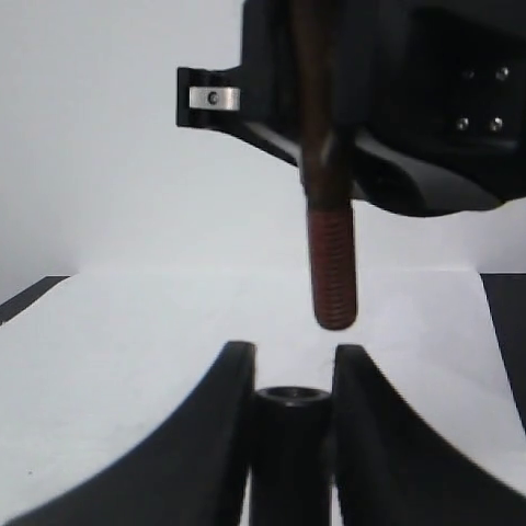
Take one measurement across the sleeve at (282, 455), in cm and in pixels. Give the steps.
True size ≈ 1.6 cm
Edge pixels: (251, 455), (332, 456)
Size in pixels = √((332 − 251)² + (456 − 455)²) = 81 px
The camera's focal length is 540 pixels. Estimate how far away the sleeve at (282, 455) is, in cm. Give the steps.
Depth = focal length × true size ÷ size in pixels = 540 × 1.6 ÷ 81 = 10.7 cm
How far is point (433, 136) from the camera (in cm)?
12.2
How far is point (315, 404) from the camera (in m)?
0.107
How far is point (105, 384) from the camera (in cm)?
53.3
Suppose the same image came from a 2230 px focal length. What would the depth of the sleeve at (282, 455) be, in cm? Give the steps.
Depth = focal length × true size ÷ size in pixels = 2230 × 1.6 ÷ 81 = 44.0 cm
